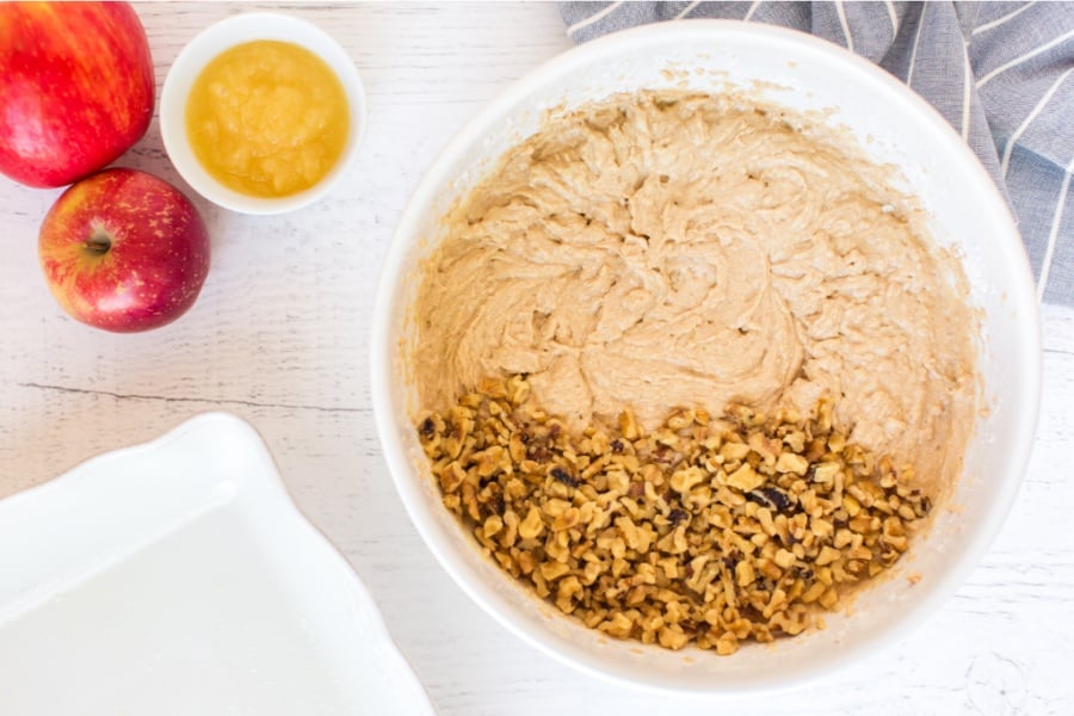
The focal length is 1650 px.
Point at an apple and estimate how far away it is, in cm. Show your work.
Pixel: (124, 251)
Endpoints: (41, 227), (205, 275)
Span in the image = sqrt((205 - 41)^2 + (275 - 227)^2) = 171 px
True span: about 7.0 cm
Distance from the camera = focal length * true span / span in the image = 1650 * 7.0 / 171 = 67.5 cm
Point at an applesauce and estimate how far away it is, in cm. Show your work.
Pixel: (267, 118)
Endpoints: (186, 106), (347, 130)
Span in the image = sqrt((347 - 186)^2 + (130 - 106)^2) = 163 px
True span: about 6.8 cm
Distance from the camera = focal length * true span / span in the image = 1650 * 6.8 / 163 = 68.8 cm
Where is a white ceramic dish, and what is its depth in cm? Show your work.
Pixel: (954, 226)
Endpoints: (724, 25), (763, 689)
Span in the image = sqrt((763 - 724)^2 + (689 - 25)^2) = 665 px
True span: about 26.6 cm
Distance from the camera = focal length * true span / span in the image = 1650 * 26.6 / 665 = 66.0 cm
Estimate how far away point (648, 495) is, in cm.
68.2
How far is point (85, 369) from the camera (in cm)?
71.2
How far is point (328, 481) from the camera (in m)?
0.714
